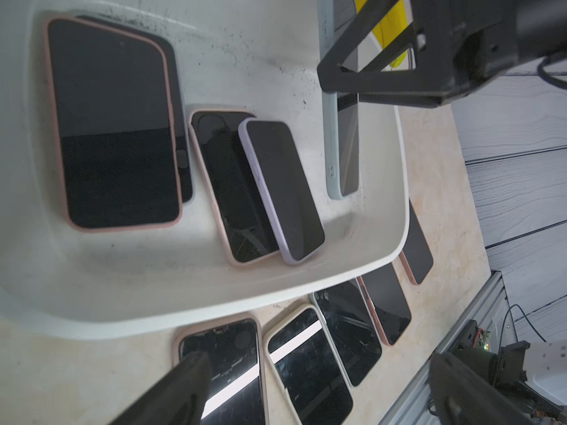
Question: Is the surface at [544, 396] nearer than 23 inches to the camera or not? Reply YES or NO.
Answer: YES

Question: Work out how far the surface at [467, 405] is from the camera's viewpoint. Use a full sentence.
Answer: In this image, the depth of the surface at [467, 405] is roughly 2.3 inches.

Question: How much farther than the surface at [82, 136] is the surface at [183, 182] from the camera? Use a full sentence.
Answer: The depth of the surface at [183, 182] exceeds that of the surface at [82, 136] by 1.4 inches.

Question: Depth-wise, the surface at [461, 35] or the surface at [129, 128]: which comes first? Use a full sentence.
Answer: Looking at the surface at [461, 35] and the surface at [129, 128], the camera sits closer to the surface at [461, 35].

